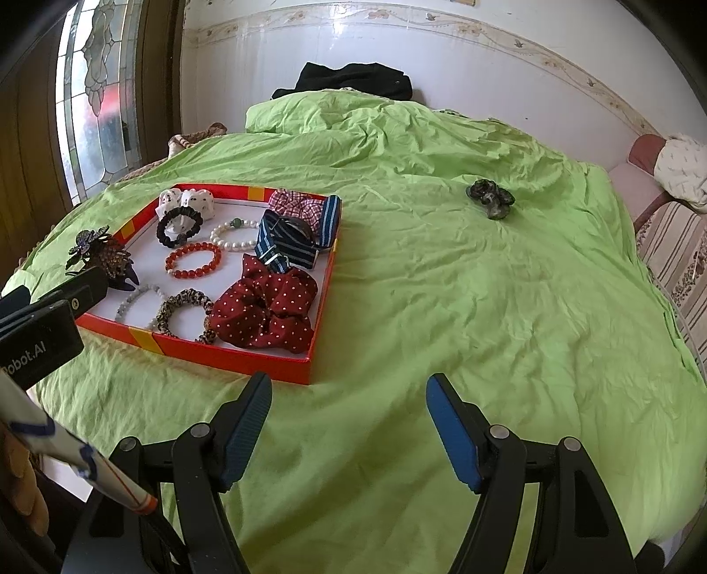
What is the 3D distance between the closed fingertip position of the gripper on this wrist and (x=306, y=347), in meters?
0.061

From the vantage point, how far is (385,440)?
152 millimetres

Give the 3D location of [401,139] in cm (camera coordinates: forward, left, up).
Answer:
(52.6, -11.8, 37.5)

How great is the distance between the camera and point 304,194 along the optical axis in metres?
0.323

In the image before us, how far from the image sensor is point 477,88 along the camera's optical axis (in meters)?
0.595

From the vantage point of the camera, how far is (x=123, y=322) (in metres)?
0.179

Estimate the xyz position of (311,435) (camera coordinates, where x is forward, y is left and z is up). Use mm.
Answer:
(148, 22, -78)

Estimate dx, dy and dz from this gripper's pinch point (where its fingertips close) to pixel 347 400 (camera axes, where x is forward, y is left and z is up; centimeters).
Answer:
(4.2, 0.2, -2.6)

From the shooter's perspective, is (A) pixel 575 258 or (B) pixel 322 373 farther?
(A) pixel 575 258

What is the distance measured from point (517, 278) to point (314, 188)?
0.344 metres

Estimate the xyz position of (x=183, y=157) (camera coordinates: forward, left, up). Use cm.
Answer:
(48.3, 38.9, 34.7)

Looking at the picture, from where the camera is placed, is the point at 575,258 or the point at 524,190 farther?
the point at 524,190

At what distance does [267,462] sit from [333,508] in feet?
0.150

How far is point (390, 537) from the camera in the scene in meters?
0.110

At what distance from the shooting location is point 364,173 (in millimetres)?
524

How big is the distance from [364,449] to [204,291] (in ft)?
0.612

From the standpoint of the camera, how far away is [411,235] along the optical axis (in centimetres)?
35.1

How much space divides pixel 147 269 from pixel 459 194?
546 millimetres

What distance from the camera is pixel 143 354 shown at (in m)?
0.163

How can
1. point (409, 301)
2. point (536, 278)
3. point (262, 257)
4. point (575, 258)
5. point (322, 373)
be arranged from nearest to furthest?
point (322, 373)
point (262, 257)
point (409, 301)
point (536, 278)
point (575, 258)

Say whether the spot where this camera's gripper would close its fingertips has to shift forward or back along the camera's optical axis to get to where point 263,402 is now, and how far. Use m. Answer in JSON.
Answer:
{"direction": "back", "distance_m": 0.028}

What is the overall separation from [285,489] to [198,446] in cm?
8.5

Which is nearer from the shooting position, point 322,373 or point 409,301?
point 322,373

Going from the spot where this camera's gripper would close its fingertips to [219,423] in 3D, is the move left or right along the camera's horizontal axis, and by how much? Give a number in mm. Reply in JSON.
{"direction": "left", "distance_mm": 43}

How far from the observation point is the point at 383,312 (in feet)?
0.794

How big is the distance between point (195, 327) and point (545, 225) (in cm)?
66.3

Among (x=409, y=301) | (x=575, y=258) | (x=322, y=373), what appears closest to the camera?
(x=322, y=373)
